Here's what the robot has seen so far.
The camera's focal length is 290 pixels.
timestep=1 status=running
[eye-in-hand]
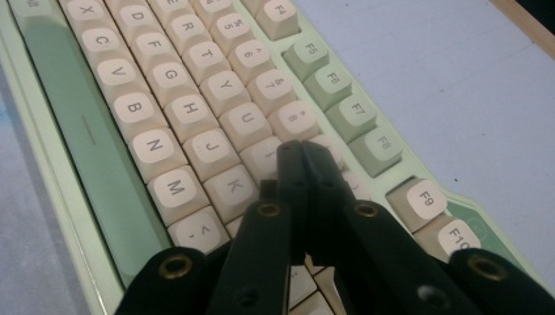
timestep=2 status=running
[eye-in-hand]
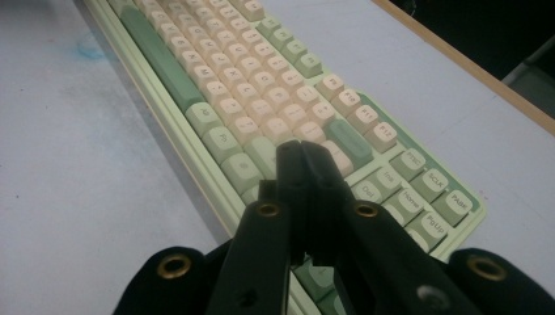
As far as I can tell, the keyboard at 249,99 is 7.9 inches from the camera.
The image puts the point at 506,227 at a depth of 9.1 inches.
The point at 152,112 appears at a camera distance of 8.1 inches.
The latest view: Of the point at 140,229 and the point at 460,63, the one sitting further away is the point at 460,63.
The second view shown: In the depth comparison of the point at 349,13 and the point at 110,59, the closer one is the point at 110,59.
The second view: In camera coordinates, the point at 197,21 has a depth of 9.8 inches.
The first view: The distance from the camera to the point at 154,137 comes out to 4.3 inches.
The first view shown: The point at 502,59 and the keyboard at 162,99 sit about 11.0 inches from each other.
